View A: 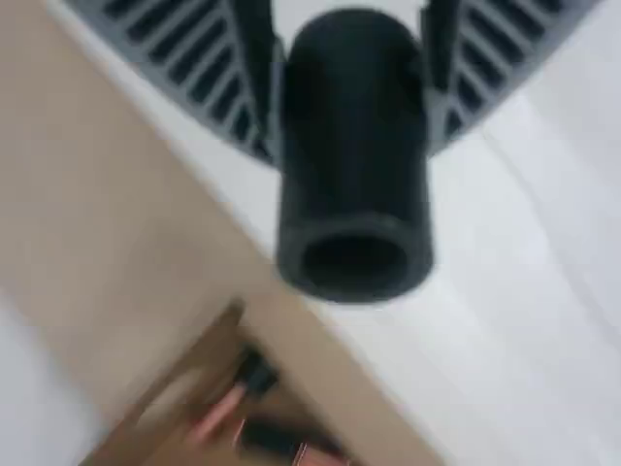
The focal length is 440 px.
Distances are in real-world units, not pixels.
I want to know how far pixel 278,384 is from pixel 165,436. The actual distance between pixel 278,384 and pixel 165,436 is close to 85 mm.
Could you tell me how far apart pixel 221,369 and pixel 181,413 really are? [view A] distance from pixel 221,369 to pixel 181,413 is roughly 39 mm
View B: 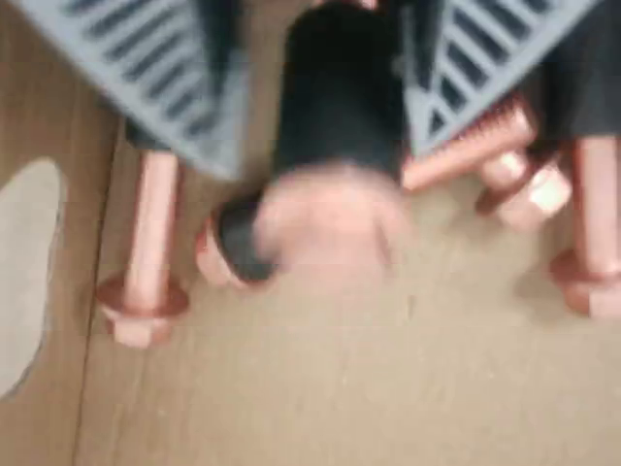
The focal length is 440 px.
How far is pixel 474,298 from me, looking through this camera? The distance between the lens and pixel 474,298 is 138 mm.
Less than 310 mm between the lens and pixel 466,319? yes
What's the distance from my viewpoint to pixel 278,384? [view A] The camera depth at pixel 278,384 is 334 mm.
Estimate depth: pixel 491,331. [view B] Relative to the camera, pixel 491,331 sits at a depth of 138 mm.
